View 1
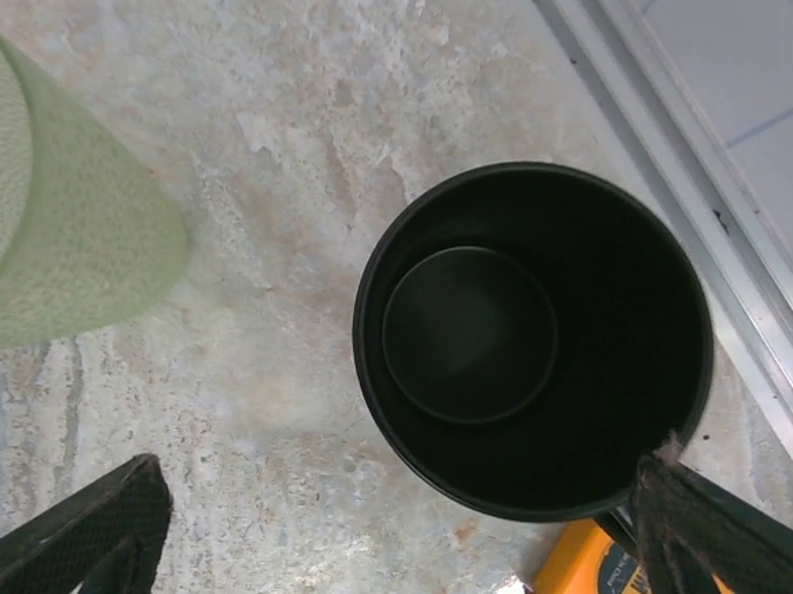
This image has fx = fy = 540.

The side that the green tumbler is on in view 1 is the left.
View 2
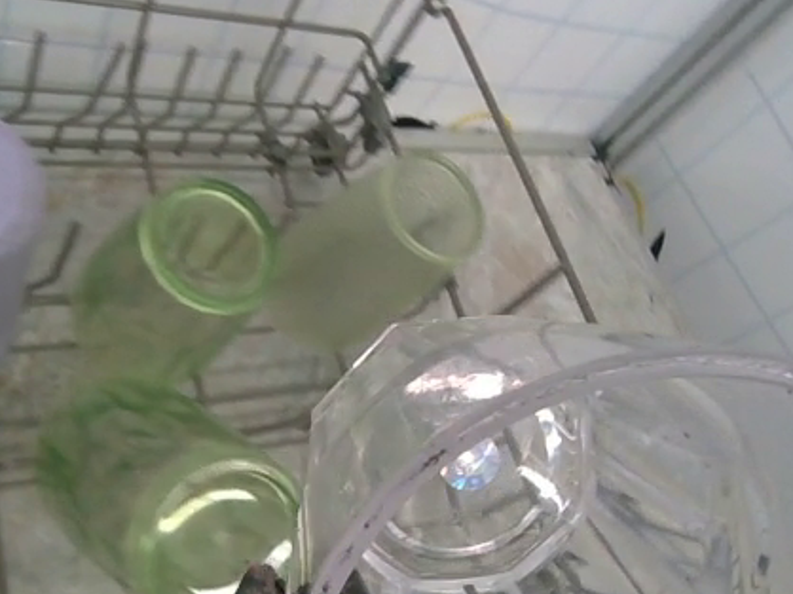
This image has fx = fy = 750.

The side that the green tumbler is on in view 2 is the left.
